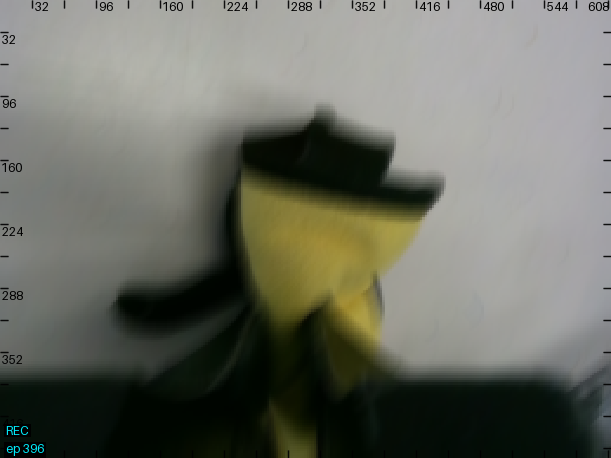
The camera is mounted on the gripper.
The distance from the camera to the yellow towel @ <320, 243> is 10.9 cm.
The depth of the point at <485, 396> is 3.2 cm.
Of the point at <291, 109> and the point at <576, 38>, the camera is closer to the point at <291, 109>.
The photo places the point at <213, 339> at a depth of 9.4 cm.
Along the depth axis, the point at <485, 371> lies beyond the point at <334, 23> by 14.4 cm.
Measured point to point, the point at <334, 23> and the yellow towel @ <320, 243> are 9.0 cm apart.
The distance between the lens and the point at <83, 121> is 10.3 cm.
